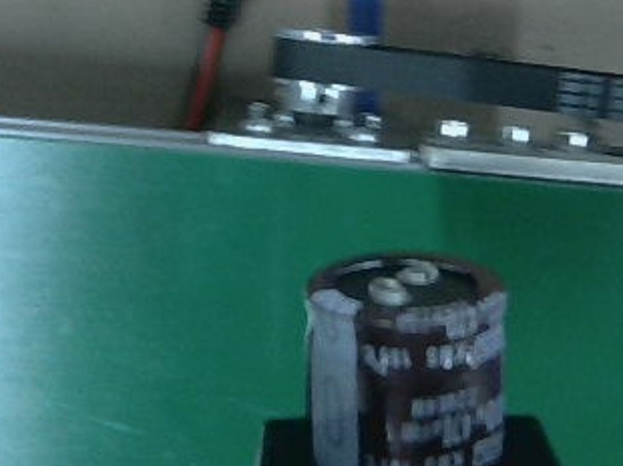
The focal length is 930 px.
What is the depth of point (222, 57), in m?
0.278
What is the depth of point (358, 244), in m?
0.217
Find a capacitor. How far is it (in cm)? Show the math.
Pixel: (402, 326)
Endpoints: (312, 432), (503, 432)
Apparent size = 503 - 312 = 191 px
Real size ~ 2.8 cm
Distance from the camera = focal length * real size / apparent size = 930 * 2.8 / 191 = 13.6 cm
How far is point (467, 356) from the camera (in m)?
0.131
